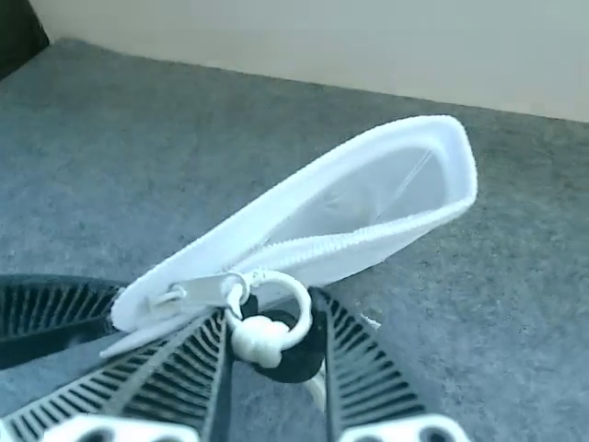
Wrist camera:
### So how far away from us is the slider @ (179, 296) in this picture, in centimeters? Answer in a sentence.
The slider @ (179, 296) is at a depth of 11.0 centimeters.

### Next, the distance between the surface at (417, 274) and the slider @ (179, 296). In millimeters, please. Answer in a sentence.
From the surface at (417, 274) to the slider @ (179, 296) it is 233 millimeters.

